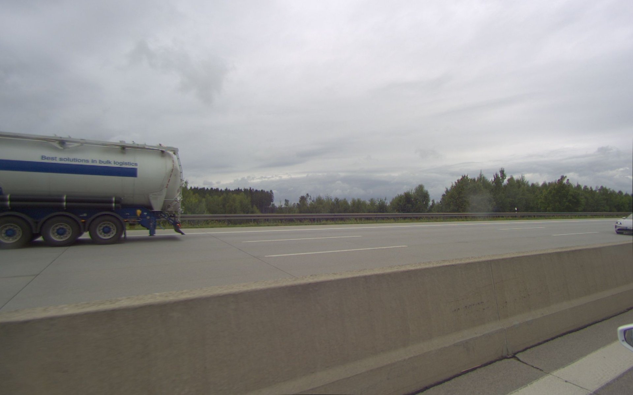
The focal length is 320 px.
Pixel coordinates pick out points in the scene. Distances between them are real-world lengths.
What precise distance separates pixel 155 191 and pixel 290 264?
7.35 m

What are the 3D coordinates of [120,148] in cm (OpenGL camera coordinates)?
(-757, 187, -1237)

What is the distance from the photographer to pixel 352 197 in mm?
79149

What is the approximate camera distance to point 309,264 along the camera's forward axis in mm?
8670

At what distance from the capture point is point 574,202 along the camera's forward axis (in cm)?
5154

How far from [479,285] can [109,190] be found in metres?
13.0

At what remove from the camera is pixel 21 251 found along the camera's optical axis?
9734 mm

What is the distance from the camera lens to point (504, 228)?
68.2ft

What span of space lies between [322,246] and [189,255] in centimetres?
451

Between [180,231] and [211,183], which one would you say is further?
[180,231]

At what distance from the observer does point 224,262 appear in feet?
28.9

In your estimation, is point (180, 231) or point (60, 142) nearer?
point (60, 142)

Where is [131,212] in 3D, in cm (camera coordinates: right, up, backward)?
(-741, -46, -1279)

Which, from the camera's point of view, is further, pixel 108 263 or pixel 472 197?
pixel 472 197

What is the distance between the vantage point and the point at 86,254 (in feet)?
31.1

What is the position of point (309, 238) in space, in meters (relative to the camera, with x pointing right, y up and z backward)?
(-0.42, -1.61, -14.21)

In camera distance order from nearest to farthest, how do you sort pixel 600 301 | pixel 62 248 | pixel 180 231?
1. pixel 600 301
2. pixel 62 248
3. pixel 180 231

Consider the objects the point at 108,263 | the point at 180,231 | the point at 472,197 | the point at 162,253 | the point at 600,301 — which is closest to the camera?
the point at 600,301

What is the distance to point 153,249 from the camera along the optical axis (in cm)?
1048

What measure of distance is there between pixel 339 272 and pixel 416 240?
12.1 m

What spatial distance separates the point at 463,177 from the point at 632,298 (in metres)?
41.3

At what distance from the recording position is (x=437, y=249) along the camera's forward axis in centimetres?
1160

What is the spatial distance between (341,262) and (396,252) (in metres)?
2.73
